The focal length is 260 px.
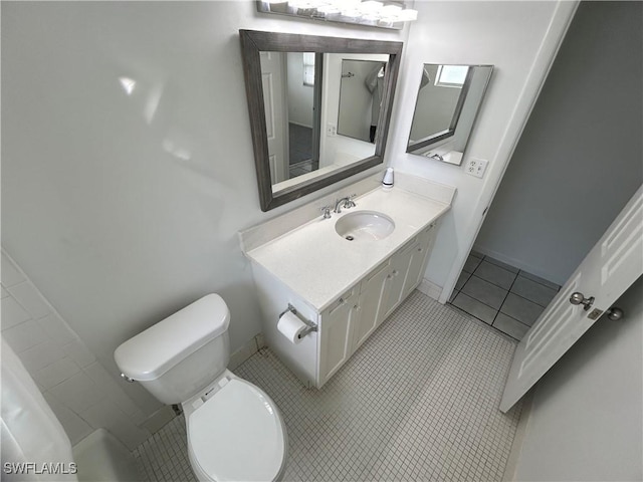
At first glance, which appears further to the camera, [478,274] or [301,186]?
[478,274]

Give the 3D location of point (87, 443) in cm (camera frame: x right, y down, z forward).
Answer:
(-97, 84, 108)

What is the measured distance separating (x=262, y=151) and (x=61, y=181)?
0.66 m

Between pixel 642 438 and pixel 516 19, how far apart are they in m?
1.67

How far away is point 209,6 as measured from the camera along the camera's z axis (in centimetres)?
83

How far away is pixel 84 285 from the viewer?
0.90 meters

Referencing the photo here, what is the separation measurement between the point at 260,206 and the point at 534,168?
2.28 metres

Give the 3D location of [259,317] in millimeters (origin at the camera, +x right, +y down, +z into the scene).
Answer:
(-393, 489, 1661)

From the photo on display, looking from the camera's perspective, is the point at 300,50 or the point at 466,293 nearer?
the point at 300,50

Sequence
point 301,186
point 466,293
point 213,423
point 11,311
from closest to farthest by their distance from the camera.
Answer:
point 11,311, point 213,423, point 301,186, point 466,293

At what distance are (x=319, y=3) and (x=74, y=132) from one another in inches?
38.1

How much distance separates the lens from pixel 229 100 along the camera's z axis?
990 mm

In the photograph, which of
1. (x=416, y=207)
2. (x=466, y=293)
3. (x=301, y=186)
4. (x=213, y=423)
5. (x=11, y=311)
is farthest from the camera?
(x=466, y=293)

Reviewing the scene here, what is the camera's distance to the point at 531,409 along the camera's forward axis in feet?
4.84

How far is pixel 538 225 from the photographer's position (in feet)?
7.56

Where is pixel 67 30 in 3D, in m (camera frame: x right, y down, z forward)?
(-0.63, -0.52, 0.65)

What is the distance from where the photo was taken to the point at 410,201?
1836 mm

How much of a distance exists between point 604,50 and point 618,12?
19 cm

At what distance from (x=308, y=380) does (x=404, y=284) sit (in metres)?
0.92

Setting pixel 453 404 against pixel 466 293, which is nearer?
pixel 453 404

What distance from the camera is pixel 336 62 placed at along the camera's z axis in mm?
1339

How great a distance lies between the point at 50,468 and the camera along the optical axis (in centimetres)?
66

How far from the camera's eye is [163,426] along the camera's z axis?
1.43 m
